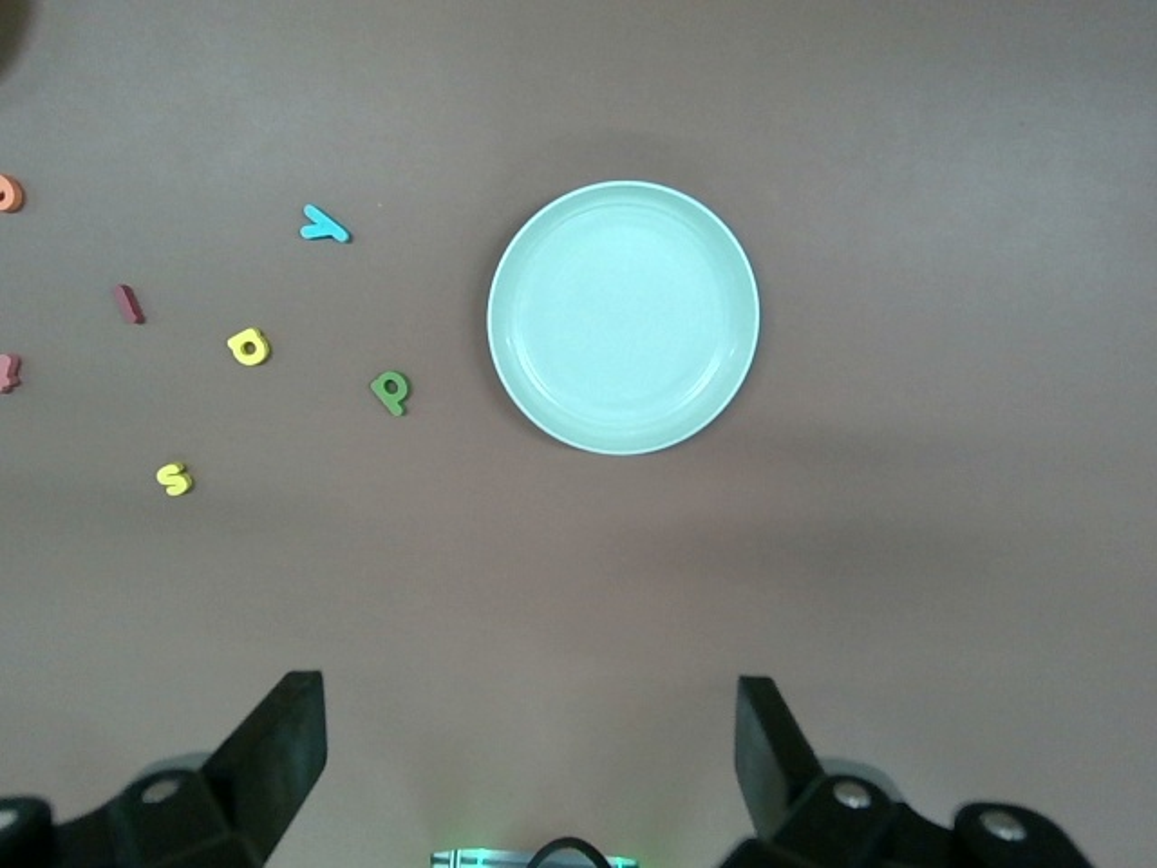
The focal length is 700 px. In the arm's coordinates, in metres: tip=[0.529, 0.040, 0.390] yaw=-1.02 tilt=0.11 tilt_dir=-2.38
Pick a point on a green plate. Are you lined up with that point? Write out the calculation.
Green plate: at (624, 317)
Where the gripper would land: (551, 401)
Offset right in the image ≈ 0.056 m
Offset up in the image ≈ 0.063 m
Image right, in the arm's axes = (cos(yaw), sin(yaw)) = (cos(-1.02), sin(-1.02)) = (0.523, -0.852)
Image up, in the arm's axes = (-sin(yaw), cos(yaw)) = (0.852, 0.523)
Move = offset right × image right + offset up × image up = 0.056 × (0.523, -0.852) + 0.063 × (0.852, 0.523) = (0.083, -0.015) m
Goal = tip + move = (0.529, 0.040) + (0.083, -0.015) = (0.612, 0.025) m
Distance to move = √(0.083² + (-0.015)²) = 0.084 m
Lined up (within 0.02 m)? 0.084 ≥ 0.02, so no
